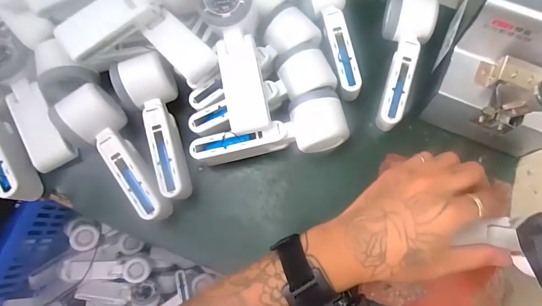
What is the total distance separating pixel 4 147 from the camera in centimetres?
39.2

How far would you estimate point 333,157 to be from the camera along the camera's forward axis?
1.309ft

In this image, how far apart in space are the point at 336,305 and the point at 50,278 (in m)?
0.76

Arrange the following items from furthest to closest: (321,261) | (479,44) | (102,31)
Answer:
1. (102,31)
2. (479,44)
3. (321,261)

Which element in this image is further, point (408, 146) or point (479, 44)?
point (408, 146)

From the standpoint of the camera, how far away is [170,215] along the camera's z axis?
0.38m

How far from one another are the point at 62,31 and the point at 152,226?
21.6 cm

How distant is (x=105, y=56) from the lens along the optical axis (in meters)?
0.41

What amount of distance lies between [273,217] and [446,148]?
213mm

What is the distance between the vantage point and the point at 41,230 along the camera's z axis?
2.605ft

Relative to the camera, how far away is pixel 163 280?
814 mm

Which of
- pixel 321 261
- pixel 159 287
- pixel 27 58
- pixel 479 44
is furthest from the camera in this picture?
pixel 159 287

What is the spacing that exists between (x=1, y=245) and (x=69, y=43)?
1.731ft

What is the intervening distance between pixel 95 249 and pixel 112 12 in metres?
0.59

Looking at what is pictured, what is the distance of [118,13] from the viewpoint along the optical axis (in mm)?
371

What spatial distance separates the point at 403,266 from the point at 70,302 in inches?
29.60

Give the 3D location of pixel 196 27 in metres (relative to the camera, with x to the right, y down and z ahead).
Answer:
(-0.082, -0.142, 0.401)

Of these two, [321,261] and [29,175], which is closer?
[321,261]

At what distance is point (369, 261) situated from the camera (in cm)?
27.0

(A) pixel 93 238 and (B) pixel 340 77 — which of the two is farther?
(A) pixel 93 238

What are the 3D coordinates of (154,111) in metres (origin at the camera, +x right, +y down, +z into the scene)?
(-0.120, -0.045, 0.381)

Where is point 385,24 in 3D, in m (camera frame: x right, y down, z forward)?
(0.140, -0.156, 0.402)

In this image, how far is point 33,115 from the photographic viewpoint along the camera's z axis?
0.42 meters
